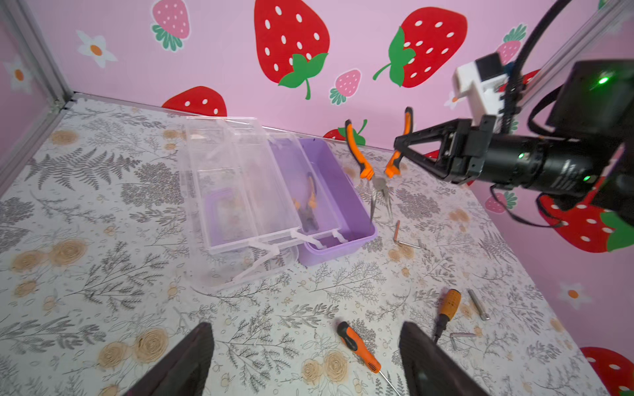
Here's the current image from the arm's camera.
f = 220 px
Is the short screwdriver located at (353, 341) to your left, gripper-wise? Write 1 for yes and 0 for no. 0
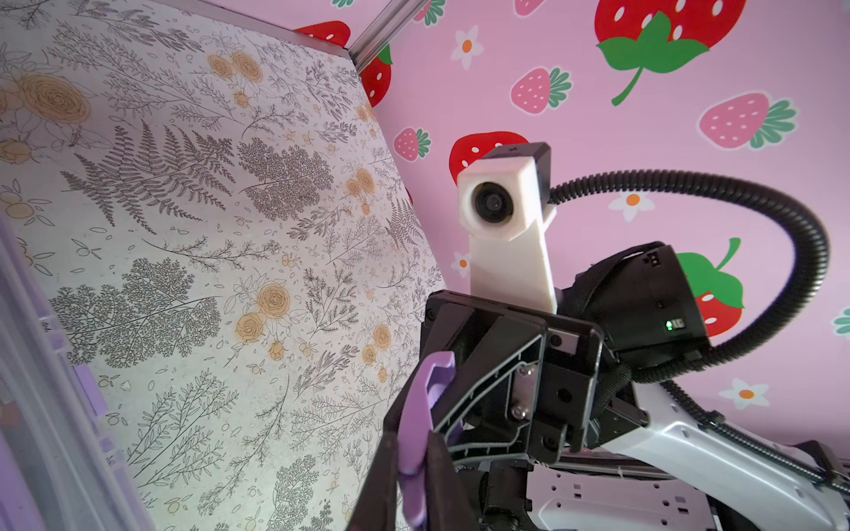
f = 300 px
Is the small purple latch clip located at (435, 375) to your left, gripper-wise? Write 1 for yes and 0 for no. 0
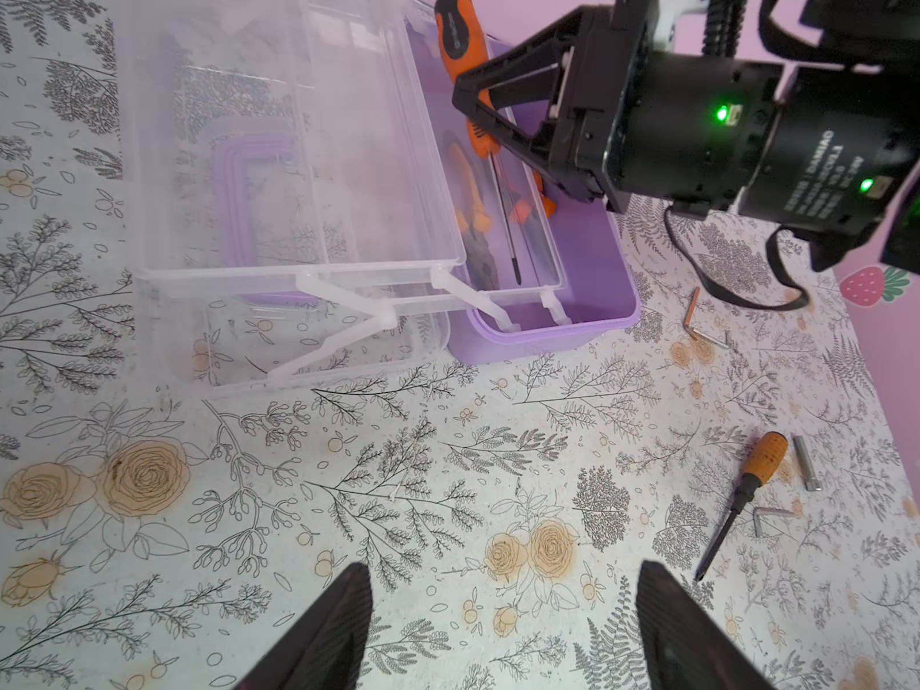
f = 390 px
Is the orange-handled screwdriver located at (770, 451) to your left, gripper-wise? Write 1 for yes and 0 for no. 0
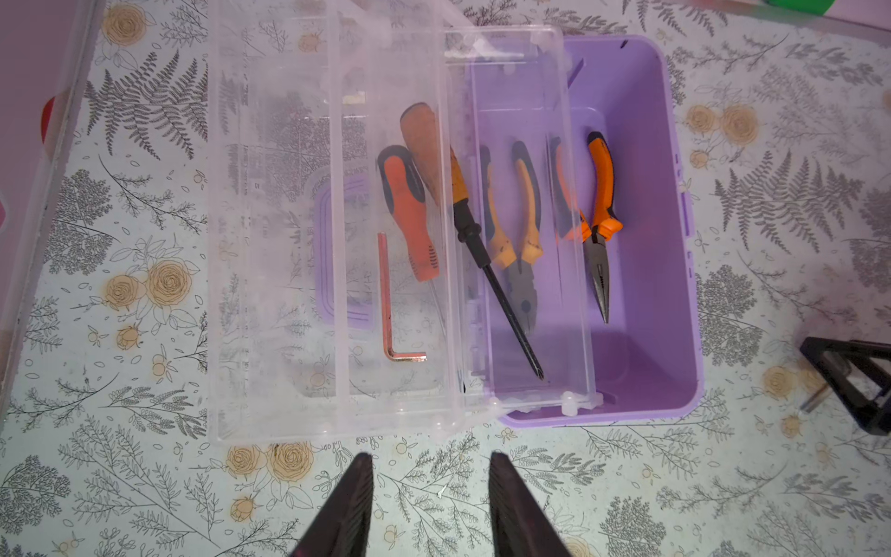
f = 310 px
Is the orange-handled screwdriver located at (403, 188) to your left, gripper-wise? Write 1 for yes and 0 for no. 1
